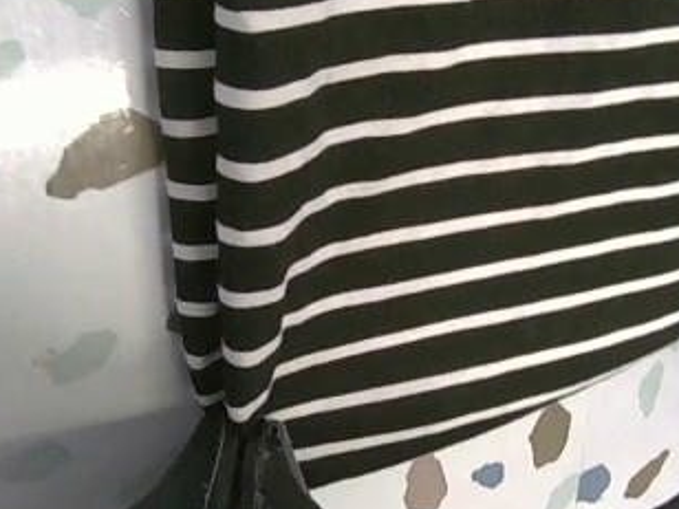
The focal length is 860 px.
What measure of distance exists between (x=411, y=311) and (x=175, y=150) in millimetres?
58

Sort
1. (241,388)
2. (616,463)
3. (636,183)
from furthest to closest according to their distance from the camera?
1. (616,463)
2. (636,183)
3. (241,388)

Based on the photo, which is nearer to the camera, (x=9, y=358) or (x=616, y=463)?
(x=9, y=358)

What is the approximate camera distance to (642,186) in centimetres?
18.2

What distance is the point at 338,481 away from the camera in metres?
0.173

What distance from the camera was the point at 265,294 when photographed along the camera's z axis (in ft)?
0.433

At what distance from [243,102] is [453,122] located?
4.4 cm

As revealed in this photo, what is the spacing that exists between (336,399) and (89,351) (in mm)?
49

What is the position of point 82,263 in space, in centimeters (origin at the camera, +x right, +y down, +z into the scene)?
(-3.8, 0.1, 12.4)

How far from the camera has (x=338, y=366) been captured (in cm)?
15.5

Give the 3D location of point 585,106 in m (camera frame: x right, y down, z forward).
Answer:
(0.046, -0.027, 0.165)

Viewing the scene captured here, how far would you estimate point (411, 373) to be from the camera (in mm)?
166

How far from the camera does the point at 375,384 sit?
0.162 m

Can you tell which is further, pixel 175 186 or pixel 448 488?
pixel 448 488

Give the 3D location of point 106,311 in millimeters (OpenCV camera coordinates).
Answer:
(-35, 9, 129)

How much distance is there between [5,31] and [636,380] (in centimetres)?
18.1

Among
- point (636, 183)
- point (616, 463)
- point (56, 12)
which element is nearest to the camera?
point (56, 12)

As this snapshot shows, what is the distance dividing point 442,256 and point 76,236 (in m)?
0.068

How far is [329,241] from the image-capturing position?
14.5cm

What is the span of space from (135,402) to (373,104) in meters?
0.061

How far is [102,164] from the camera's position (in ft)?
0.395

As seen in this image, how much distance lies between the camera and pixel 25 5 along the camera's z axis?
10.7 centimetres
